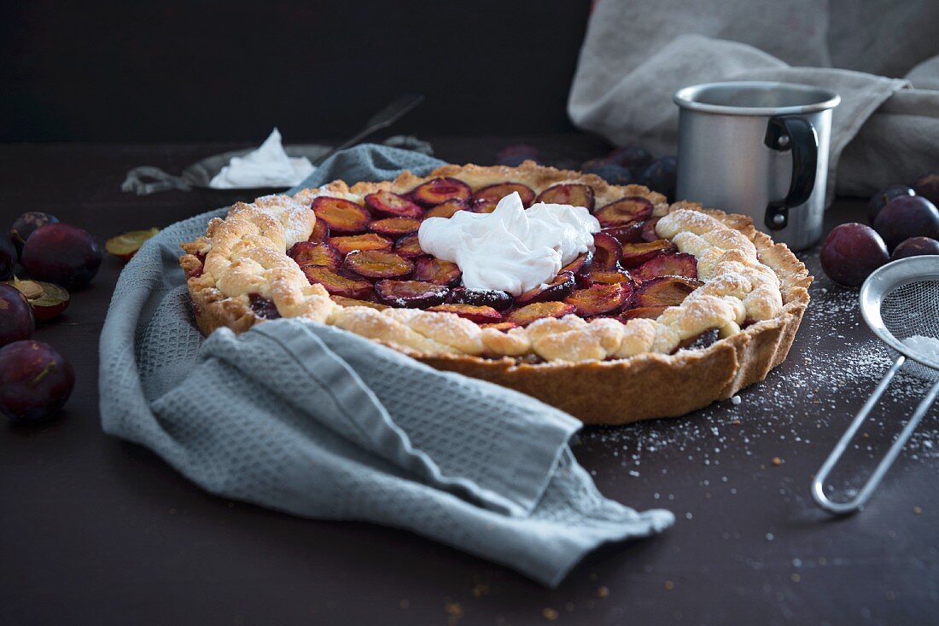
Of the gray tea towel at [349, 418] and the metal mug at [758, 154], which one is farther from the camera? metal mug
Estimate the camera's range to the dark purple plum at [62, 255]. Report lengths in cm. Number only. 69.3
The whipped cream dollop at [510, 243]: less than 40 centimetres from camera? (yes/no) no
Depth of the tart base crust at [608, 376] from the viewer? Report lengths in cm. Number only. 54.5
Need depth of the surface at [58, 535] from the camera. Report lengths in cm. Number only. 50.6
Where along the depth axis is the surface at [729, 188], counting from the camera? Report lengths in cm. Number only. 72.2
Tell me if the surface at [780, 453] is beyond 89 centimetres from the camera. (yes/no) no
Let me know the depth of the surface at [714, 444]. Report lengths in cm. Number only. 55.0
